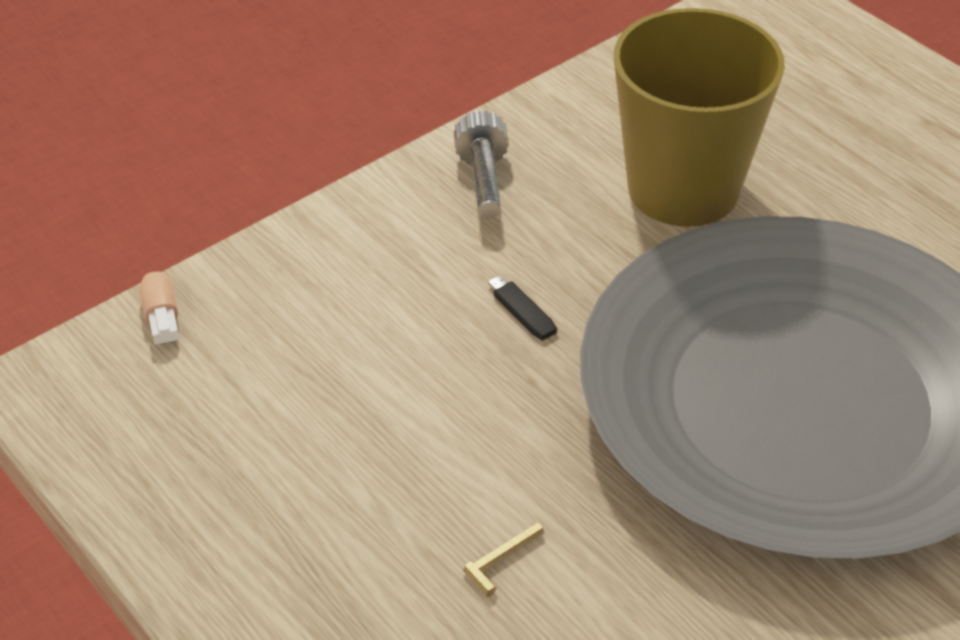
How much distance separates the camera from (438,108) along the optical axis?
2.069m

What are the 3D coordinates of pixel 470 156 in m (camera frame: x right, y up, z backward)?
(-0.005, 0.086, -0.832)

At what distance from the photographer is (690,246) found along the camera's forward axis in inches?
30.09

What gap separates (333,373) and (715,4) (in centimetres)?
36.1

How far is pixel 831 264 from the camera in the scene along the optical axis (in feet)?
2.510

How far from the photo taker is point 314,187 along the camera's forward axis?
6.438 feet

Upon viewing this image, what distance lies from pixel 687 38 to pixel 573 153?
0.294ft

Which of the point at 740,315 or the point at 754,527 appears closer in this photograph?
the point at 754,527

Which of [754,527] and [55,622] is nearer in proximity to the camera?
[754,527]

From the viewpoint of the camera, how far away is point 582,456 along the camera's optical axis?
70.1 cm

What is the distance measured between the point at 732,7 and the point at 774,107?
0.313ft

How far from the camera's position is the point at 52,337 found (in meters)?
0.753

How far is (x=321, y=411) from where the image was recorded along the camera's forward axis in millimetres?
720

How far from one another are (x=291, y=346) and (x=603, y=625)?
0.685 ft

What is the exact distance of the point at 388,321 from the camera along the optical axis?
75.9 cm

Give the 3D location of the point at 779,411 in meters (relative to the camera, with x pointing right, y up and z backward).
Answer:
(0.136, -0.041, -0.713)

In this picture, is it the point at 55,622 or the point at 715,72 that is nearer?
the point at 715,72

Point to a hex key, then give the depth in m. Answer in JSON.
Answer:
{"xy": [497, 557], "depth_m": 0.658}

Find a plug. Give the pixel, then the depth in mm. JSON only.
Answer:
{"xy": [523, 308], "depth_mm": 757}
